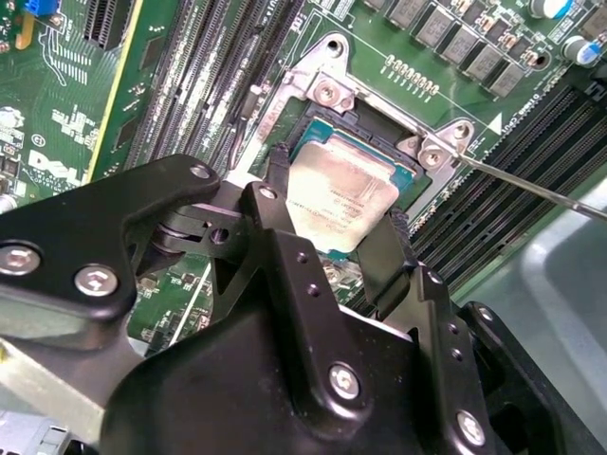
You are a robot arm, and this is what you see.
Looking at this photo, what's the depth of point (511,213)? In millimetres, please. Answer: ~158 millimetres
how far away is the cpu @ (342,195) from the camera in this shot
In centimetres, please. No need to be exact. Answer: ~14 centimetres
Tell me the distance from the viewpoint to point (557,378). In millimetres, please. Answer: ~134 millimetres
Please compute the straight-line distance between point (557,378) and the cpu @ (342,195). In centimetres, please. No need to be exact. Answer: ~10 centimetres
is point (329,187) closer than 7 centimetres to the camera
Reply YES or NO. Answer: NO
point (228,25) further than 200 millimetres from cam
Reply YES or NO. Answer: NO
